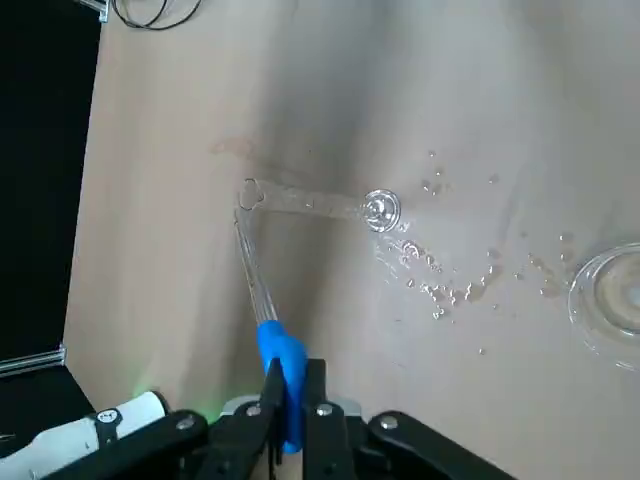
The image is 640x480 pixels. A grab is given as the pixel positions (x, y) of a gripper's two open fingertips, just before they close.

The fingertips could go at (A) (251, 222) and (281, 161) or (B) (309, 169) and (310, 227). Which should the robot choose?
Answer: A

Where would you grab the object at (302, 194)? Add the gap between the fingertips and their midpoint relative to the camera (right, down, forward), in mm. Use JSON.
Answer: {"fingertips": [[260, 223], [263, 173]], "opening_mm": 50, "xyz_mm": [-60, -44, 390]}

